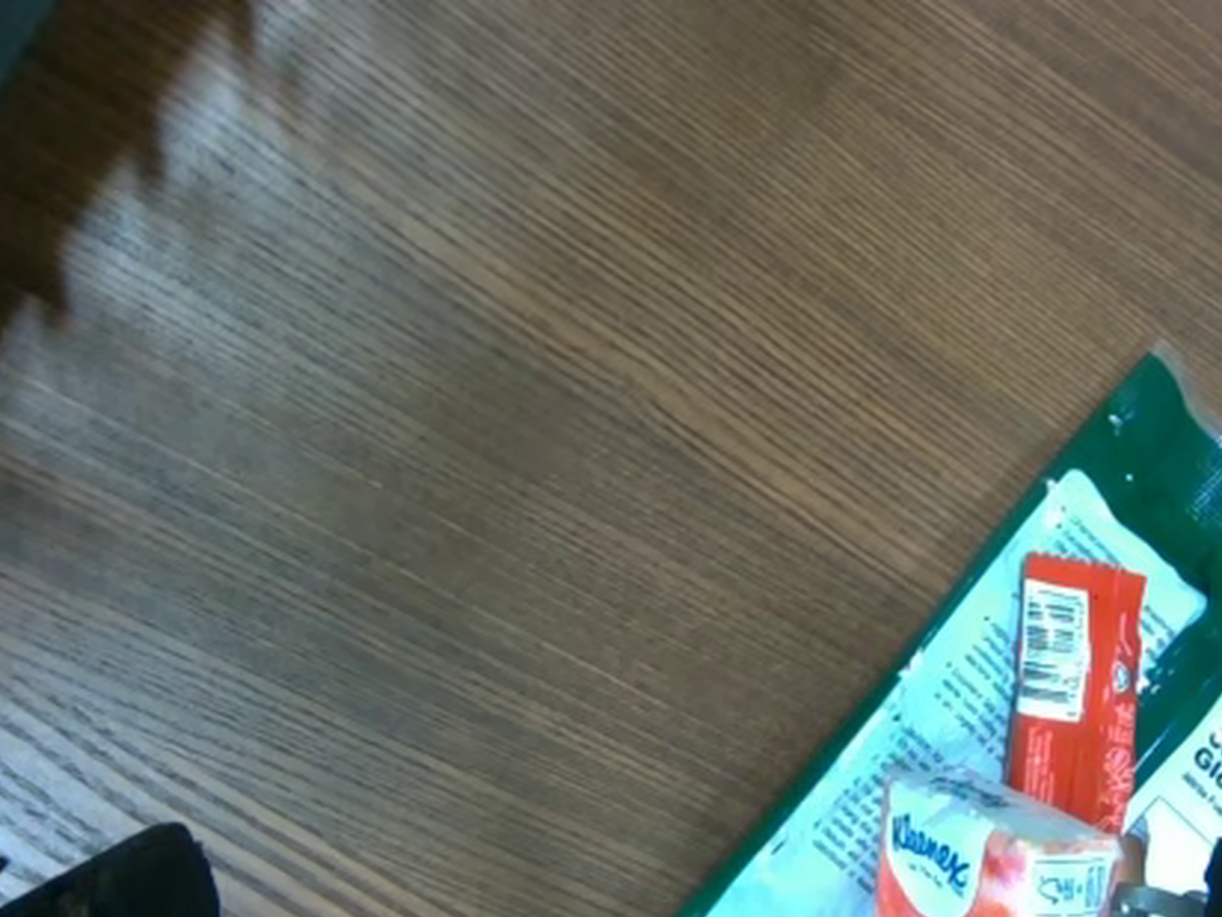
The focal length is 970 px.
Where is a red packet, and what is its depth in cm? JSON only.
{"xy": [1081, 648], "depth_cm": 23.3}
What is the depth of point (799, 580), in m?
0.24
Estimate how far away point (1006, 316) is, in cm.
25.4
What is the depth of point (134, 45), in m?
0.21
